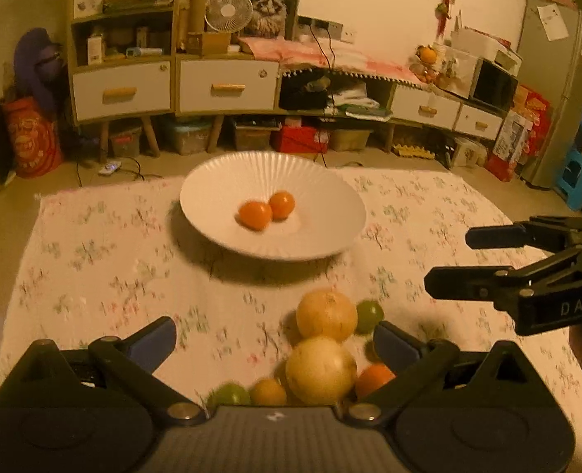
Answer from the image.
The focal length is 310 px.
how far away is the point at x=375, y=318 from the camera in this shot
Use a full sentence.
From the viewpoint of this photo, the point at x=375, y=318 is 10.3in away.
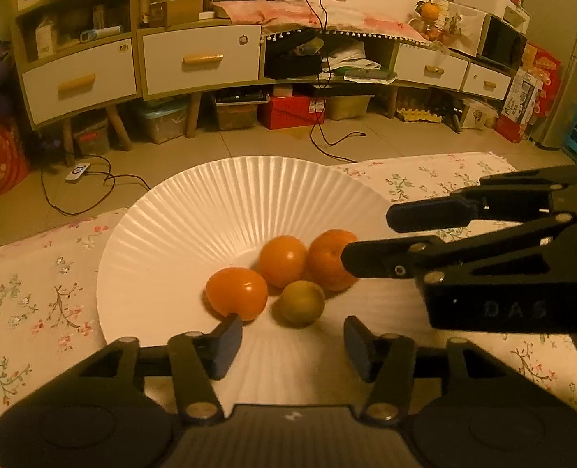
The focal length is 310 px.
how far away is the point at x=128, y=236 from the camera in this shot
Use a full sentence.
From the viewpoint of this photo, the point at x=128, y=236 is 7.2in away.
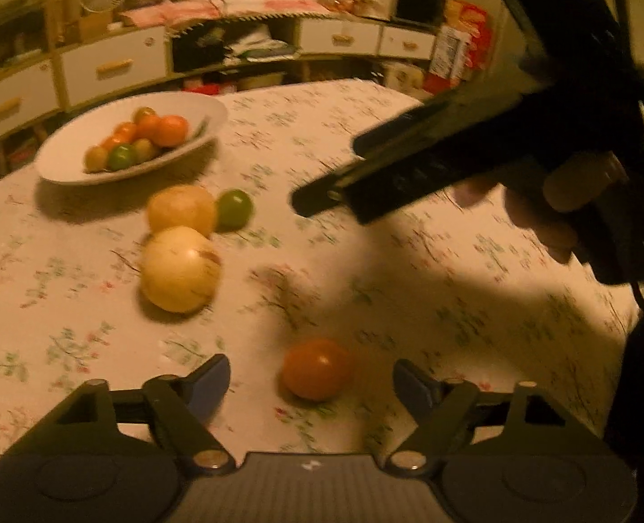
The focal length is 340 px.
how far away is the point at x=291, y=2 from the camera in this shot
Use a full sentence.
From the viewpoint of this photo, the point at x=291, y=2 is 42.5in away.
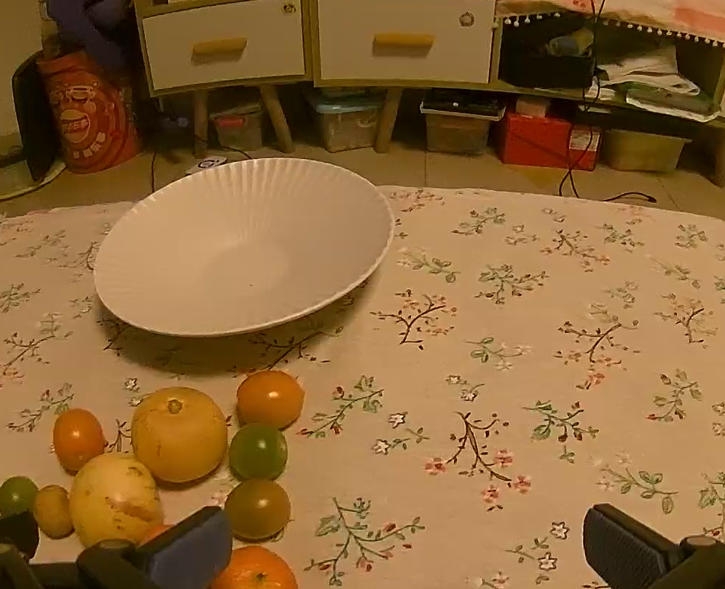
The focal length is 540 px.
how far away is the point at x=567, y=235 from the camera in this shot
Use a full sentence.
From the viewpoint of this photo, the point at x=567, y=235 is 16.8in away.
